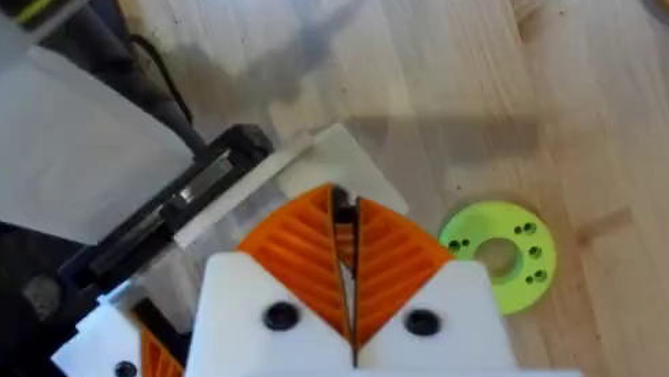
### Which of the two, pixel [209, 191] or pixel [387, 311], is further from the camera?
pixel [209, 191]

### How far off is pixel [248, 52] from whoever took this picture (inches)?
15.5

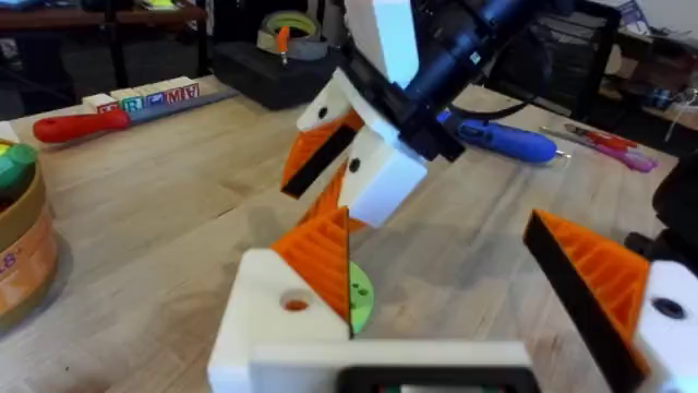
### Which of the two, pixel [579, 59] or pixel [686, 313], is further from the camera?
pixel [579, 59]

### How far off is pixel [296, 19] from whoever took this picture (inches)?
28.8

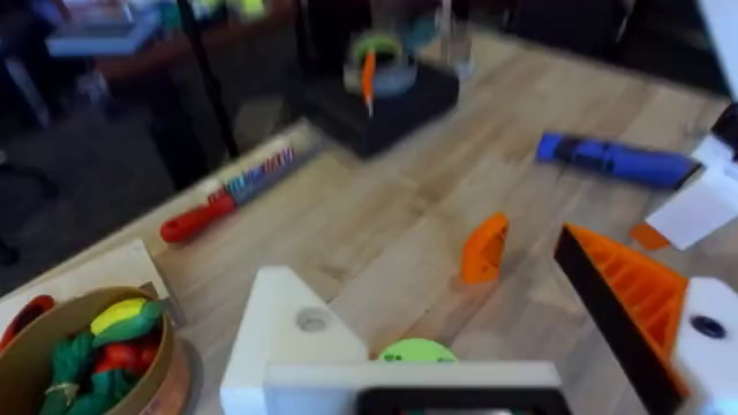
### Which of the two, pixel [446, 143] or pixel [172, 239], is further from the camera?
pixel [446, 143]

### How far off is pixel [29, 274] from whoever took this picture (inches)?
68.0

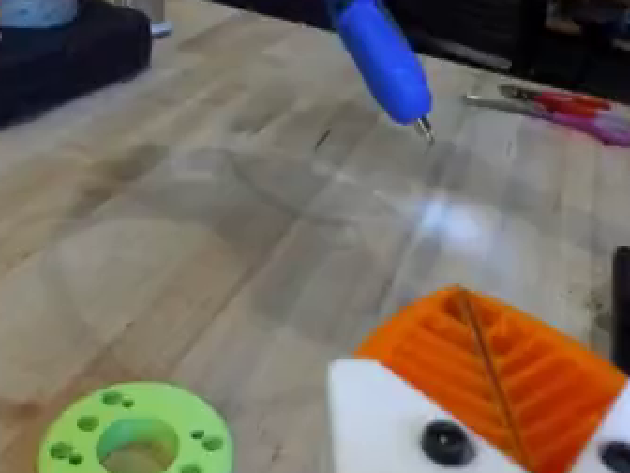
### Which of the two, pixel [92, 342] or pixel [195, 36], is further from the camera?
pixel [195, 36]

### How far off is pixel [143, 199] from whoever took this picture (inches)?
21.1

